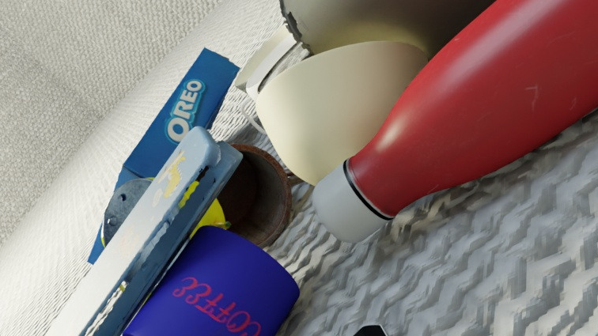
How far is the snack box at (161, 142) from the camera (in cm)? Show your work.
Opposite edges: (229, 59), (87, 260)
Actual size ≈ 29.9 cm
Apparent size = √((229 - 87)² + (260 - 59)²) = 246 px
Focal length ≈ 730 px
Depth = focal length · actual size / apparent size = 730 · 29.9 / 246 = 88.7 cm
